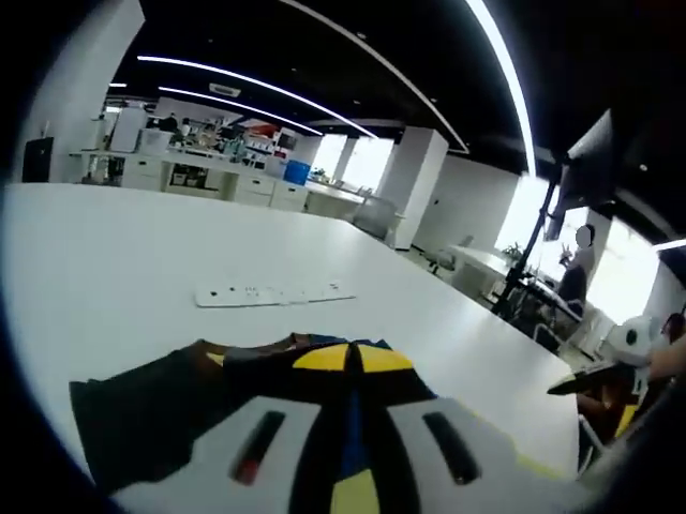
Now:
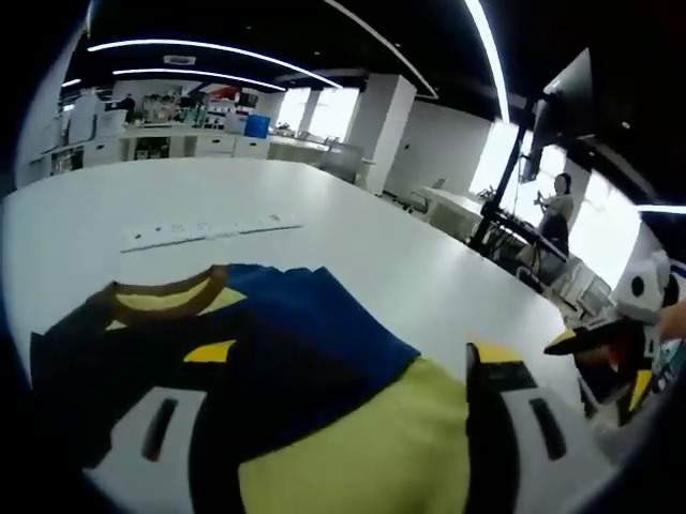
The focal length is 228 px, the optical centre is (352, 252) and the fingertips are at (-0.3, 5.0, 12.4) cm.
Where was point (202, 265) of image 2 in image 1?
[282, 332]
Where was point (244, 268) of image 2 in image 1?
[323, 338]
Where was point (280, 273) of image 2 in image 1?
[350, 344]
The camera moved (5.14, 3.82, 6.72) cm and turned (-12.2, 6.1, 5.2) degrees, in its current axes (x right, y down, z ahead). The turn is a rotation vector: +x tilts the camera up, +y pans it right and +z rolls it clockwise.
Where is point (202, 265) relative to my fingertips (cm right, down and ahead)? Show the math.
Same point in image 1: (282, 332)
Lens distortion: too large to triangulate
Depth by eye ≈ 21.0 cm
Right of the camera ≈ -16.5 cm
Down from the camera ≈ 1.4 cm
From the fingertips = (right, down, depth) - fingertips = (-16.5, 1.4, 21.0) - (-0.3, 5.0, 12.4) = (-16.2, -3.6, 8.6) cm
Between the fingers? no
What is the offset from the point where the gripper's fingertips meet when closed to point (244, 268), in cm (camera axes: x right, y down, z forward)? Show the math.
Same point in image 1: (323, 338)
Lens distortion: too large to triangulate
Depth by eye ≈ 22.2 cm
Right of the camera ≈ -11.4 cm
Down from the camera ≈ 1.7 cm
From the fingertips = (right, down, depth) - fingertips = (-11.4, 1.7, 22.2) - (-0.3, 5.0, 12.4) = (-11.1, -3.3, 9.8) cm
Between the fingers? no
